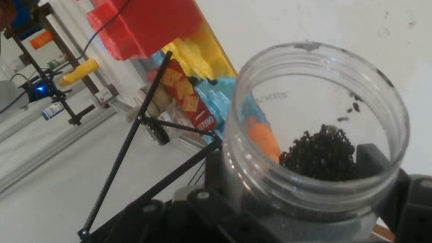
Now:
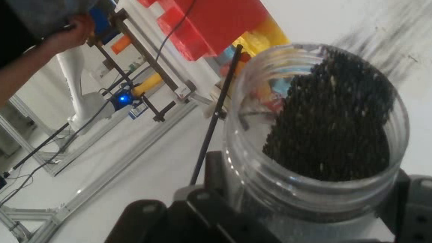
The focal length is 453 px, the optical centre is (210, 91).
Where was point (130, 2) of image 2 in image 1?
out of view
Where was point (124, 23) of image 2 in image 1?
[47, 19]
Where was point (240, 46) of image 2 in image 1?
[170, 53]
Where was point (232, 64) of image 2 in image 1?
[160, 70]
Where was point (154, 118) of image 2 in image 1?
[70, 121]
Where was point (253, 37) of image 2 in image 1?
[185, 45]
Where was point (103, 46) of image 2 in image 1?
[21, 40]
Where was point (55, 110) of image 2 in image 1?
out of view
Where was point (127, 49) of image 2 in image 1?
[47, 45]
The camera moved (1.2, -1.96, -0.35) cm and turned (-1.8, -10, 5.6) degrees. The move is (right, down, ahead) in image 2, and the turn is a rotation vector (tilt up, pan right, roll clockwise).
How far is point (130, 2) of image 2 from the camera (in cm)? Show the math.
Match in image 1: out of view, so can't triangulate
Depth ≈ 201.6 cm
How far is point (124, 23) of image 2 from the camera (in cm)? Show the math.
Match in image 1: (47, 19)
Lens distortion: small
With the camera's turn undone = (47, 19) rotated by (1.8, 10, -5.6) degrees = (125, 20)
Shift in y = 20 - 23 = -3 px, too small to triangulate
Depth ≈ 251.3 cm
